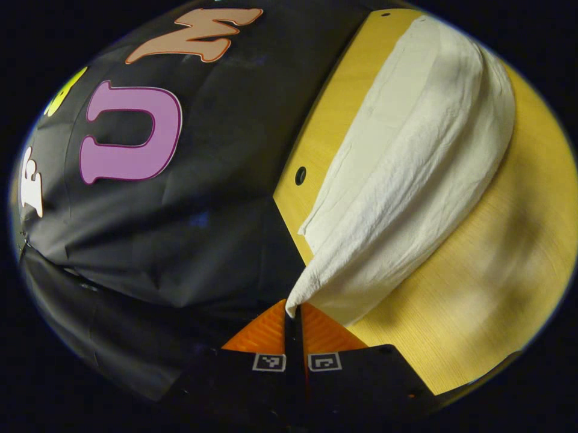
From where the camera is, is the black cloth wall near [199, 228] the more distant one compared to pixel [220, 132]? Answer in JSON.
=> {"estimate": true}
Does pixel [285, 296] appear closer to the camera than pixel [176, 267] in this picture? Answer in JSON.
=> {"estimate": false}
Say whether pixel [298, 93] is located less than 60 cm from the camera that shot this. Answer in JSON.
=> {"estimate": true}
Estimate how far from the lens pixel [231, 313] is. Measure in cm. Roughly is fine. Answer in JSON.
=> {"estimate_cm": 55}
